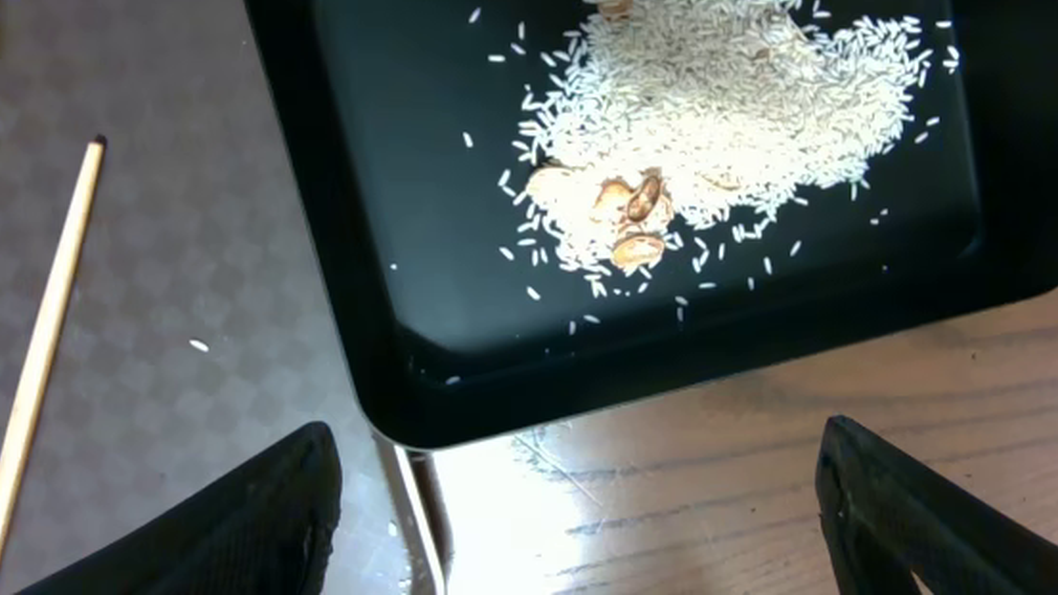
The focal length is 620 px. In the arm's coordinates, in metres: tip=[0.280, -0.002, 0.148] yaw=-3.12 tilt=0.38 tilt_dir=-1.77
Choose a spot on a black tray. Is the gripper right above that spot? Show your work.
Black tray: at (471, 368)
Where the gripper would land: (534, 309)
Offset right in the picture ≈ -0.026 m
Offset up in the picture ≈ -0.023 m
Picture right, in the arm's axes = (cos(yaw), sin(yaw)) = (cos(-3.12), sin(-3.12)) = (-1.000, -0.022)
Picture up, in the arm's axes = (-sin(yaw), cos(yaw)) = (0.022, -1.000)
Move = offset right × picture right + offset up × picture up = -0.026 × (-1.000, -0.022) + (-0.023) × (0.022, -1.000) = (0.025, 0.024) m
New position = tip + move = (0.280, -0.002) + (0.025, 0.024) = (0.305, 0.022) m
Length of the move = √(0.025² + 0.024²) = 0.035 m
Lined up (within 0.02 m)? 0.035 ≥ 0.02, so no
